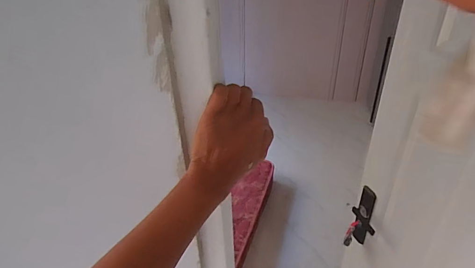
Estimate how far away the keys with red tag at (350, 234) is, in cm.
134.2
